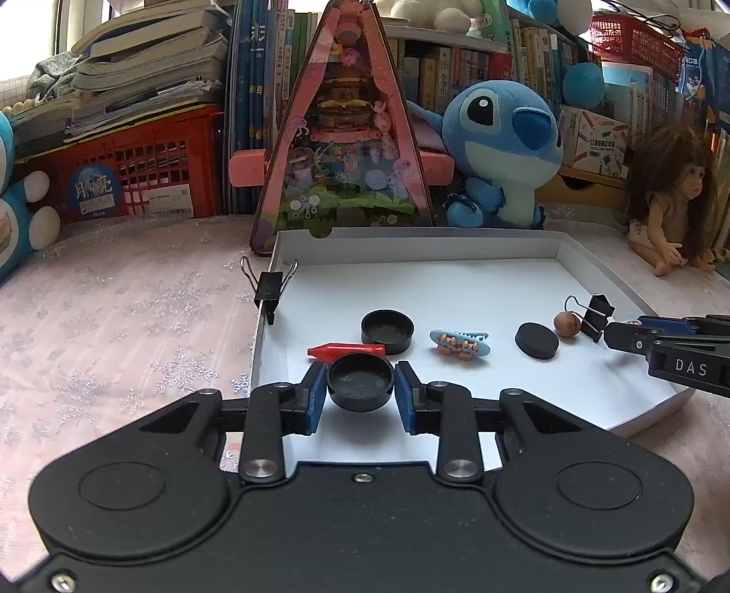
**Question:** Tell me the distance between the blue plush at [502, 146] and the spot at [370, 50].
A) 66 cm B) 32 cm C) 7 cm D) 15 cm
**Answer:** D) 15 cm

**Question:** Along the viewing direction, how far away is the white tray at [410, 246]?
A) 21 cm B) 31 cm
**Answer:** B) 31 cm

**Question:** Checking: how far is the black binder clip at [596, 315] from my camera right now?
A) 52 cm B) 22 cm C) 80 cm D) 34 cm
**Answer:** B) 22 cm

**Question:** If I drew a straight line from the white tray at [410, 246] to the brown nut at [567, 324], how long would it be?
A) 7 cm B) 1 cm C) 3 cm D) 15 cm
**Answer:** D) 15 cm

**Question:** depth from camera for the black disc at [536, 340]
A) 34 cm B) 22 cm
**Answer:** B) 22 cm

